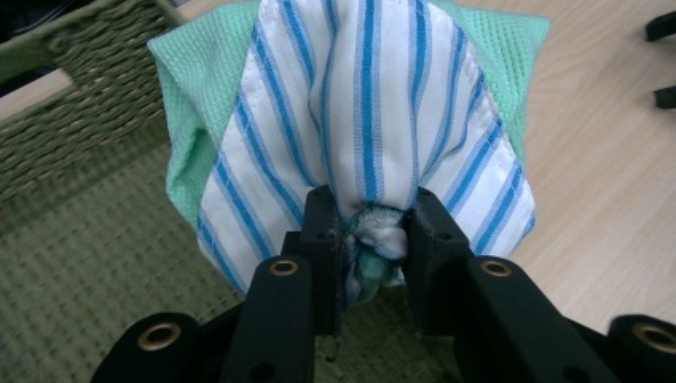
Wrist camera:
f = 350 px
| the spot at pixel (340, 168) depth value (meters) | 0.088 |
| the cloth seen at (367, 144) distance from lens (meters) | 0.086 |
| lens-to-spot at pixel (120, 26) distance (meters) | 0.256 |
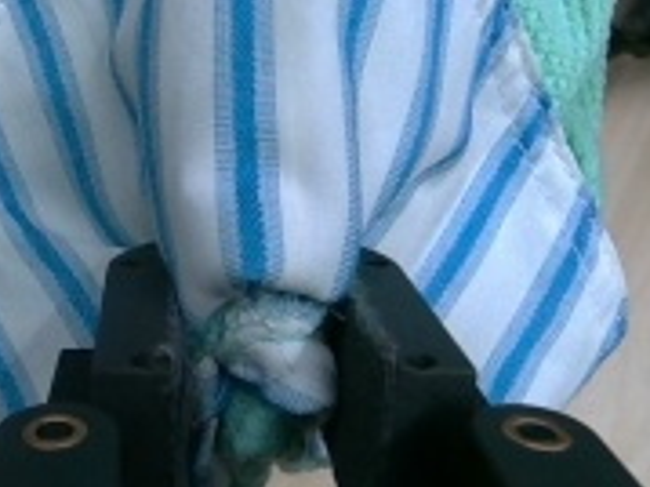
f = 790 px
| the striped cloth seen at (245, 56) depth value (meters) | 0.086 |
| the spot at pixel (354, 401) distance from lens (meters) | 0.086 |
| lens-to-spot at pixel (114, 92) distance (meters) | 0.103 |
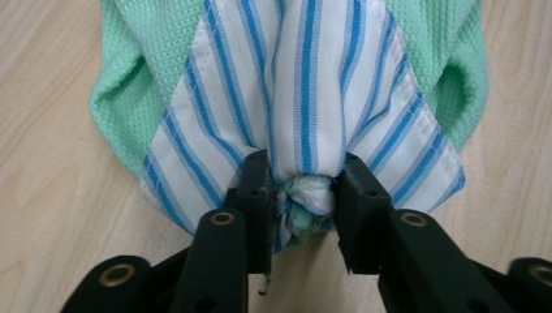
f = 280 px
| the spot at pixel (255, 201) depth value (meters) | 0.074 |
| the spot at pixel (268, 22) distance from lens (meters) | 0.098 |
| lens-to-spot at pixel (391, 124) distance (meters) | 0.100 |
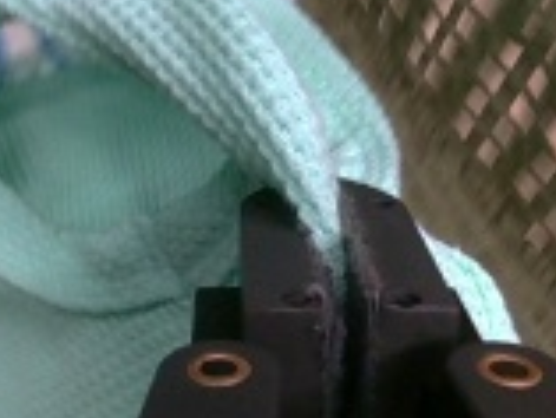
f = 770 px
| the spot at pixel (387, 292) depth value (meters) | 0.082 |
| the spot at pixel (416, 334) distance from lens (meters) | 0.080 |
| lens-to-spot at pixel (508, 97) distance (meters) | 0.186 |
